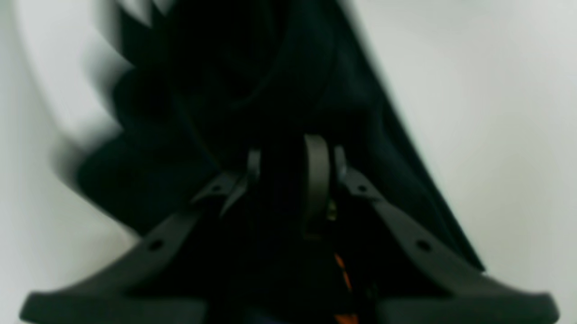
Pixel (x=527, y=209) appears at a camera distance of 12.3 cm.
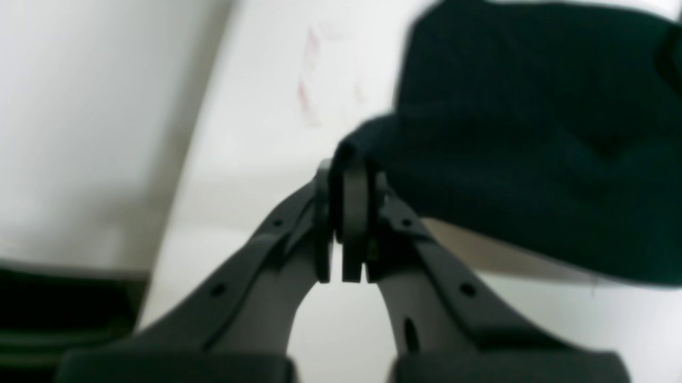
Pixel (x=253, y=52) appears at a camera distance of 41.3 cm.
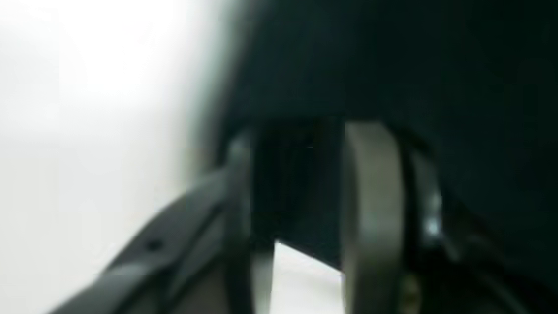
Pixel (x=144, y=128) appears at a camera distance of 18.3 cm.
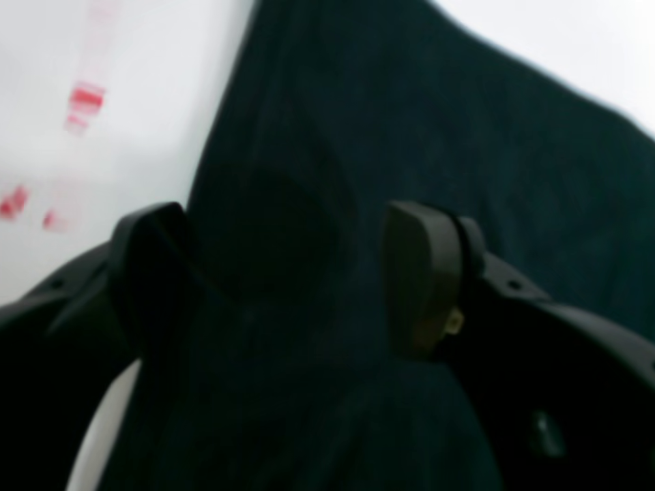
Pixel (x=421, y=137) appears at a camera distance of 15.6 cm.
